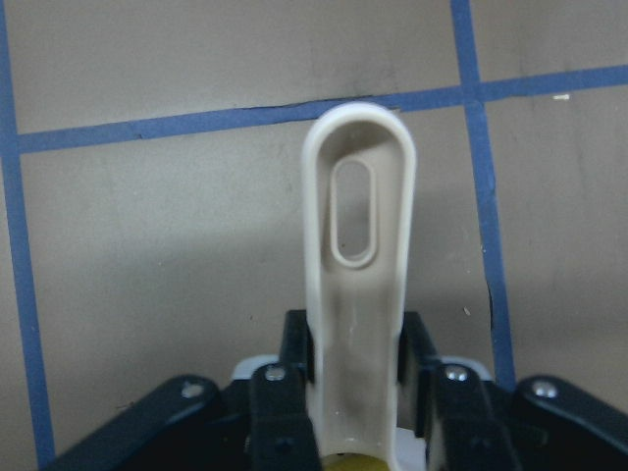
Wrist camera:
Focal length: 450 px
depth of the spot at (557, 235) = 23.1 centimeters
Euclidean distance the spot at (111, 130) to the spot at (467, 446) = 23.0 centimeters
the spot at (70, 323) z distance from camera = 23.8 centimeters
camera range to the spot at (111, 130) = 24.1 centimeters
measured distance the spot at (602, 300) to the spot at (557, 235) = 4.0 centimeters
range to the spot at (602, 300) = 22.9 centimeters
